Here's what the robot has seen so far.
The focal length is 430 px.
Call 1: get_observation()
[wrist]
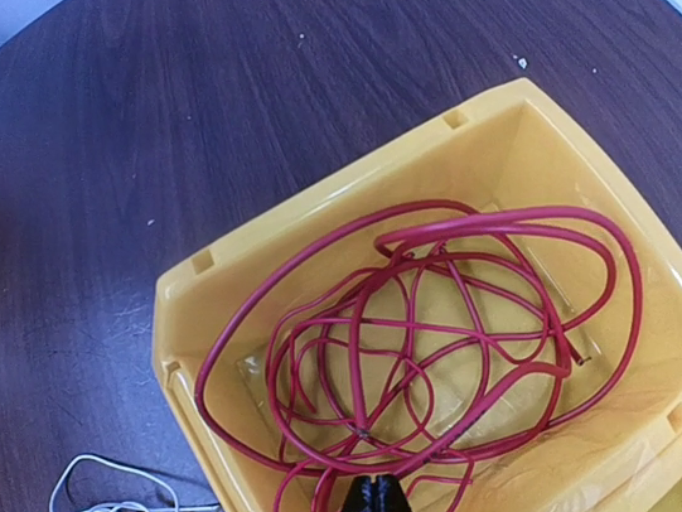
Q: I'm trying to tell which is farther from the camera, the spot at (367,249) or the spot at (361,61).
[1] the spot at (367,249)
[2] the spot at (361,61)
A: 2
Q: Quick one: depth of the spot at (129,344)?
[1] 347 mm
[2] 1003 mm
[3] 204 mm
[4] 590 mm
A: 3
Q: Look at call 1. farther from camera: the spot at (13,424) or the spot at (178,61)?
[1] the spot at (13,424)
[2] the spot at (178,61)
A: 2
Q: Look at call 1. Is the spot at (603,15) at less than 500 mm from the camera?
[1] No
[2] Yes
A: 2
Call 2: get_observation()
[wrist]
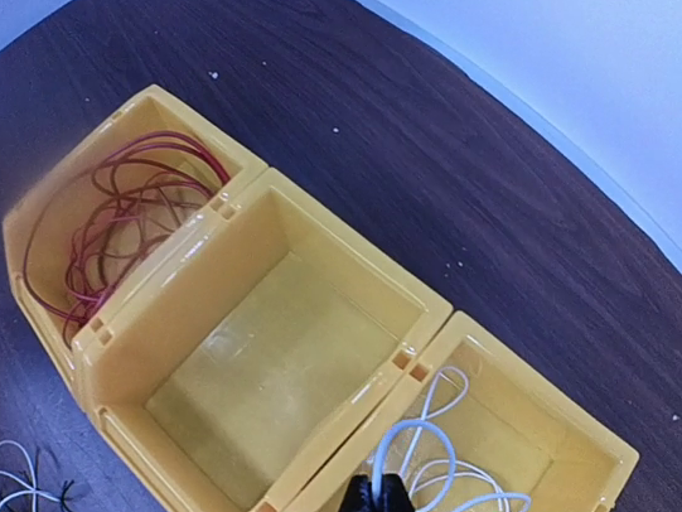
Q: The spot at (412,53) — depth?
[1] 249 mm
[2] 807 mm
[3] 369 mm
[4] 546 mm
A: 3
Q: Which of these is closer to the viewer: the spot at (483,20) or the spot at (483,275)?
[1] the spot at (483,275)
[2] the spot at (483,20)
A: 1
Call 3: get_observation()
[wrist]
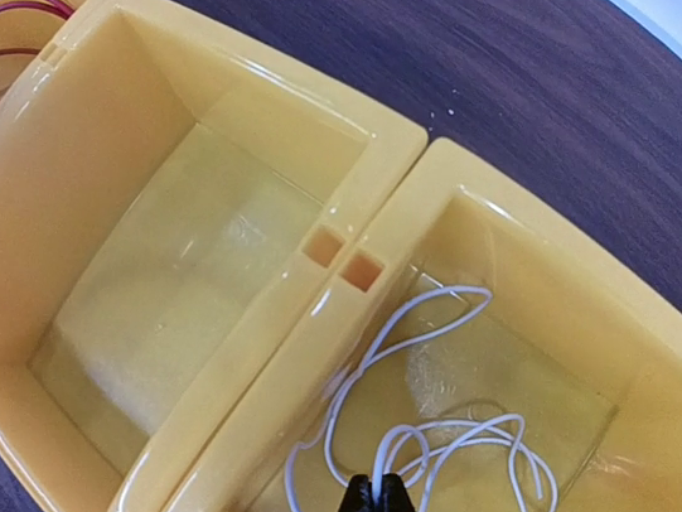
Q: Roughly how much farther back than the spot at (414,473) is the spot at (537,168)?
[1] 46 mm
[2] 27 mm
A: 2
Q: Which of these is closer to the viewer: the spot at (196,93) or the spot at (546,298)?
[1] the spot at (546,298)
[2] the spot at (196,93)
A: 1
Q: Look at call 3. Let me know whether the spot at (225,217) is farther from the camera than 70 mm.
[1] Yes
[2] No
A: 1
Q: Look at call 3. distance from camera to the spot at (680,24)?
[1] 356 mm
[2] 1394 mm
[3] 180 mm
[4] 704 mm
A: 3
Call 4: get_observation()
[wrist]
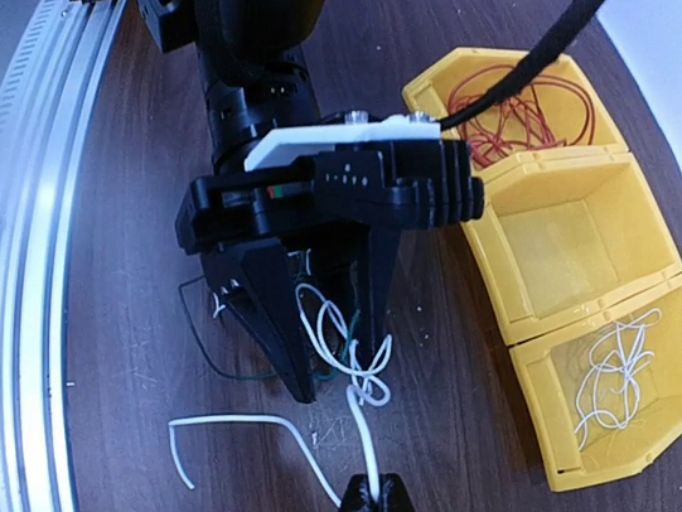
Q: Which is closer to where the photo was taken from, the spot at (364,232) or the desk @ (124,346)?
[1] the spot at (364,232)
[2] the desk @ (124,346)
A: 1
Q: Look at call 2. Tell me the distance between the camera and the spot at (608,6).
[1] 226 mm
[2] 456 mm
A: 1
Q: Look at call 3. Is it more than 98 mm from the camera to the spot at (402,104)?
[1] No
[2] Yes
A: 2
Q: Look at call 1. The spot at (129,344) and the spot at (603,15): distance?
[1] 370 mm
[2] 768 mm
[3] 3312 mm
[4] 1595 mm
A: 1
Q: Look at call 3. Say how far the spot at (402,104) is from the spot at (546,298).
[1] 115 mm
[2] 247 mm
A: 1
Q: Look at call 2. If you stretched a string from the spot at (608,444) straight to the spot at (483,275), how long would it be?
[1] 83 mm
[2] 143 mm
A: 2
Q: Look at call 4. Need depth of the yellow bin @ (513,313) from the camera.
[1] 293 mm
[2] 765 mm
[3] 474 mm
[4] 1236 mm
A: 1
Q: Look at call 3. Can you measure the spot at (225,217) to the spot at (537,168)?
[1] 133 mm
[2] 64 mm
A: 1
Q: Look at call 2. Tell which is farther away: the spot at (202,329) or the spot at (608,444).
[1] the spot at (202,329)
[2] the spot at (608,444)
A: 1
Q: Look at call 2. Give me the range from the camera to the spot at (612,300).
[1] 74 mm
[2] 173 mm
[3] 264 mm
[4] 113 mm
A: 3
